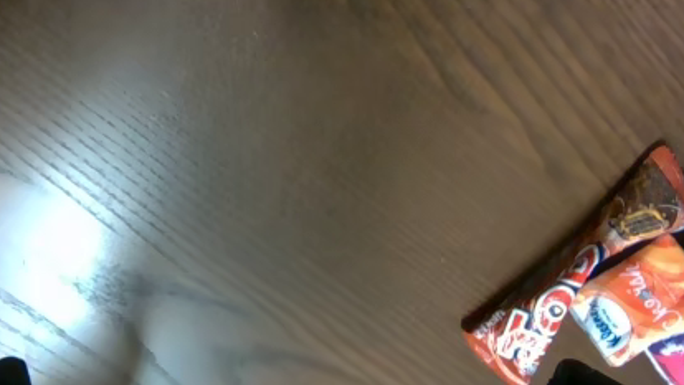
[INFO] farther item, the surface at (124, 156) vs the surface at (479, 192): The surface at (479, 192).
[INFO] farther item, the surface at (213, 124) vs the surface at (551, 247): The surface at (551, 247).
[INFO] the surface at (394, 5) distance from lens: 303 millimetres.
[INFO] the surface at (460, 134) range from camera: 333 millimetres.
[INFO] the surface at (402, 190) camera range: 335 millimetres.
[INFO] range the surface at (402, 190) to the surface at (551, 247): 113 millimetres.
